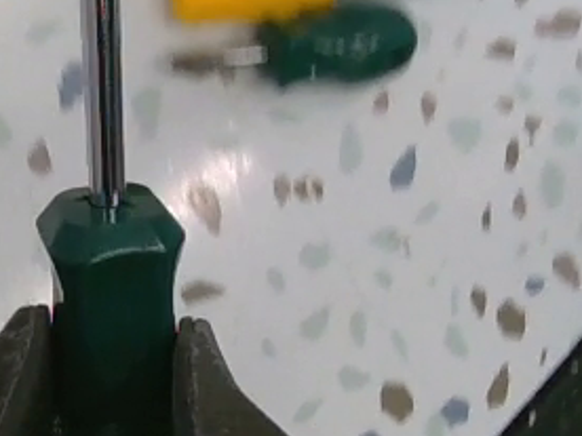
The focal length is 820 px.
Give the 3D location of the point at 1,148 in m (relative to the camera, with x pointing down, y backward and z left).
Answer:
(-0.024, -0.269, 0.099)

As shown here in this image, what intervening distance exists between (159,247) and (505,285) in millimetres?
287

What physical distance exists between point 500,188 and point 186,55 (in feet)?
0.533

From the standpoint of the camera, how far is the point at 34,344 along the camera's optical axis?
118 millimetres

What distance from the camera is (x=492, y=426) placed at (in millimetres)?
384

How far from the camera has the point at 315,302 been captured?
0.336 meters

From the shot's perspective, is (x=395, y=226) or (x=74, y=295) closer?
(x=74, y=295)

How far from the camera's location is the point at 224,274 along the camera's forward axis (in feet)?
1.032

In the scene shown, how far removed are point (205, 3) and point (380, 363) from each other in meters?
0.164

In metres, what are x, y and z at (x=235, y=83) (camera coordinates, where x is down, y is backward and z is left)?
(-0.052, -0.317, 0.022)

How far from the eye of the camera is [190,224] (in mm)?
307

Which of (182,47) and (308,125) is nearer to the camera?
(182,47)

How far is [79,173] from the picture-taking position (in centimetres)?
28.4

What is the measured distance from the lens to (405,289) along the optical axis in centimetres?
36.0

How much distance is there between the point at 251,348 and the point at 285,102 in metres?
0.097

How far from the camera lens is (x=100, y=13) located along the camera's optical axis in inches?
4.89

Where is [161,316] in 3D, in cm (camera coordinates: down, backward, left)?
(1.6, -13.0, 2.1)

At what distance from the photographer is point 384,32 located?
31.6cm

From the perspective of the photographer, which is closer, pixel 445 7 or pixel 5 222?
pixel 5 222

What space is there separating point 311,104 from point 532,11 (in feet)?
0.429

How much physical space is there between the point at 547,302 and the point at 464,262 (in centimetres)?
5.3

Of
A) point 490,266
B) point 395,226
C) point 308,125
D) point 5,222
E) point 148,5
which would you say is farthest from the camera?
point 490,266

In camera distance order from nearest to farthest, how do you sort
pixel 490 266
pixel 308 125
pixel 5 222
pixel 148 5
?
pixel 5 222 → pixel 148 5 → pixel 308 125 → pixel 490 266
